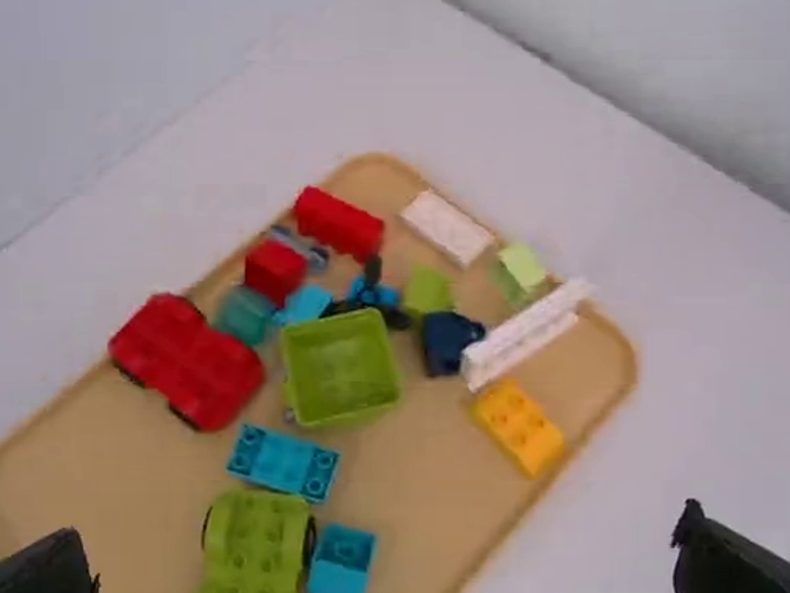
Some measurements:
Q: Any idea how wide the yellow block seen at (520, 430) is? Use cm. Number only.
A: 3.6
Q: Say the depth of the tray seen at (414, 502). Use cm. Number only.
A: 37.3
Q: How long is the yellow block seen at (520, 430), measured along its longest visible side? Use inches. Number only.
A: 2.4
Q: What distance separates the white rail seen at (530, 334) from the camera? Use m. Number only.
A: 0.379
